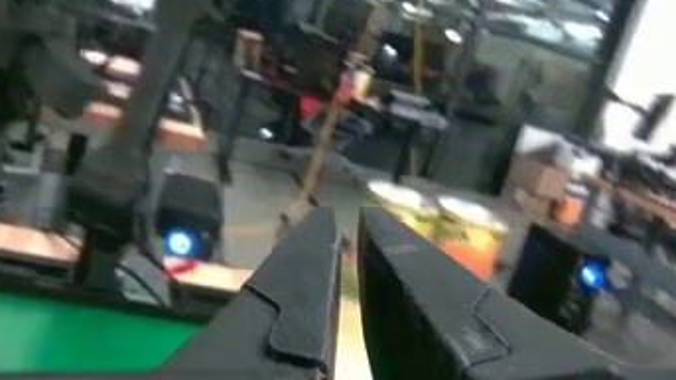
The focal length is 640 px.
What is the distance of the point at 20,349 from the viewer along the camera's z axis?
1.980 feet

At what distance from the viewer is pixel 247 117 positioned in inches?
178.68

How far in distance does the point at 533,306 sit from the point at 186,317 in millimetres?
3079

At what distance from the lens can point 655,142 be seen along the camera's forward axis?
3.809 metres

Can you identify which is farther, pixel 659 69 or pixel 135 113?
pixel 659 69

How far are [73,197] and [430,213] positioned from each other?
0.386 m

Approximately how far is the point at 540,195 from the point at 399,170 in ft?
4.062

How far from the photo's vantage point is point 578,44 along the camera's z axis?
5273mm

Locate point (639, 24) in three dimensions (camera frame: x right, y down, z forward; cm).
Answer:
(246.1, -136.2, 527.4)

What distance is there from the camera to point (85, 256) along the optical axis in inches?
28.17

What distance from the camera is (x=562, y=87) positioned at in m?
5.353

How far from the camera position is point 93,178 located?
67.6 centimetres

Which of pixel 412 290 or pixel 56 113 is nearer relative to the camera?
pixel 412 290

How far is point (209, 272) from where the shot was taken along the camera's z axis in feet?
2.900

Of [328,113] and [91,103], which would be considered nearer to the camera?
[91,103]

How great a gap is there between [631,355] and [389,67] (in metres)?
2.545

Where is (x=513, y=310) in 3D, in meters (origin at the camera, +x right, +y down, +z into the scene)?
(0.019, 0.013, 0.072)

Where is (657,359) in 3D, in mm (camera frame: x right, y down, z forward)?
(1576, 830, 3351)

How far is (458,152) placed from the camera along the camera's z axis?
206.74 inches

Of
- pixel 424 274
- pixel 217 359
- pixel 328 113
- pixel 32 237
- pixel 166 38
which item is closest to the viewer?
pixel 217 359

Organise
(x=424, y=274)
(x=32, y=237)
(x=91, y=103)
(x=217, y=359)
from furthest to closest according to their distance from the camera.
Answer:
(x=32, y=237) → (x=91, y=103) → (x=424, y=274) → (x=217, y=359)

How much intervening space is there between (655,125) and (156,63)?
3.732 meters

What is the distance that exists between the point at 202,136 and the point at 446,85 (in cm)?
356.8
